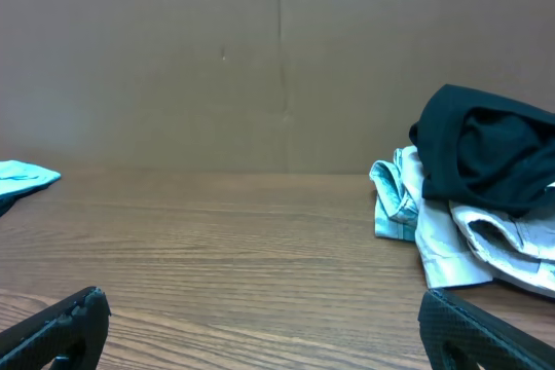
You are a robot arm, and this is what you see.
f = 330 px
**Question:** how much do we shift the wrist sideways to center the fingers on the black garment at pixel (500, 147)
**Answer:** right: 9.3 inches

**Question:** how far forward must the claw go to be level with the black garment at pixel (500, 147)
**Answer:** roughly 9.7 inches

